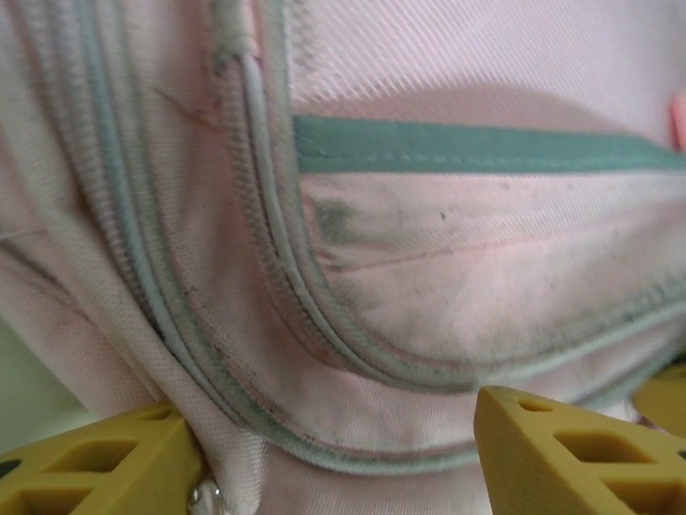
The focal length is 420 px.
1. I want the one farther from the camera, the spot at (452, 309) or the spot at (78, 357).
A. the spot at (452, 309)
B. the spot at (78, 357)
A
2. Measure how far the spot at (210, 98) and the spot at (311, 267) are from each other.
A. 3.7cm
B. 25.1cm
C. 13.3cm
D. 7.0cm
A
3. Estimate how far from the lens the spot at (645, 429) is.
A. 7.0cm
B. 4.1cm
A
4. Out of the spot at (210, 98) and the spot at (406, 435), which is closer in?
A. the spot at (406, 435)
B. the spot at (210, 98)
B
5. Could you estimate how far the spot at (311, 267) is from the camera?
A. 6.0cm
B. 11.9cm
C. 8.4cm
D. 4.2cm
C
6. What depth does the camera see the spot at (508, 189) at?
A. 5.5cm
B. 10.8cm
B
7. How far apart are the spot at (645, 429) and the spot at (508, 189) in real space, point to point?
A. 9.7cm
B. 6.0cm
B
